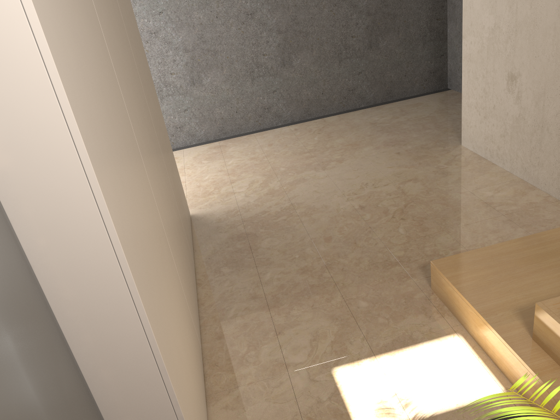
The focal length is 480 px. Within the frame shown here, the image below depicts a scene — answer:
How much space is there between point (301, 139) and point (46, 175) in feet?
13.1

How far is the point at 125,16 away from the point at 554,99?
257cm

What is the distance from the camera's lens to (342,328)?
2.40m

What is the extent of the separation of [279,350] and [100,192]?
4.73ft

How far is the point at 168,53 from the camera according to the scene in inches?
197

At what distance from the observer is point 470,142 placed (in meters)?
4.04

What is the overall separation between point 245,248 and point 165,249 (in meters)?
1.25

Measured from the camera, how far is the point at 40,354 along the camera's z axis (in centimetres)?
105

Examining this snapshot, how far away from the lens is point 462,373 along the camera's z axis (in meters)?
2.04

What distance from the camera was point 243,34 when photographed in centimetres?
507

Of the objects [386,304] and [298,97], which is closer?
[386,304]

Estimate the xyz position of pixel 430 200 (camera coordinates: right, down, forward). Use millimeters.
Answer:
(1055, -63, 3408)

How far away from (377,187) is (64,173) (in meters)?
2.88

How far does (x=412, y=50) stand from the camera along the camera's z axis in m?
5.51

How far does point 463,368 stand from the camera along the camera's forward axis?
81.3 inches

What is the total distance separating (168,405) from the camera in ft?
4.89

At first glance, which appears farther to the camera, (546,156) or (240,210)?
(240,210)

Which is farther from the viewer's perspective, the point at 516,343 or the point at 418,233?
the point at 418,233

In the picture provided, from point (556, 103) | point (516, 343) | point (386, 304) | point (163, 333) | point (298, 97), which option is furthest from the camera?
point (298, 97)

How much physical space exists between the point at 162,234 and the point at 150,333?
2.36ft

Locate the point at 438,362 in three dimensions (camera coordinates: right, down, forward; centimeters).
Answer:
(69, 66, 212)

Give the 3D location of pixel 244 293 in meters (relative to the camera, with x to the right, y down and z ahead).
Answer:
(-0.21, 0.48, 2.80)

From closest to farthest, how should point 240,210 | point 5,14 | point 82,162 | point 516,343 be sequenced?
point 5,14
point 82,162
point 516,343
point 240,210
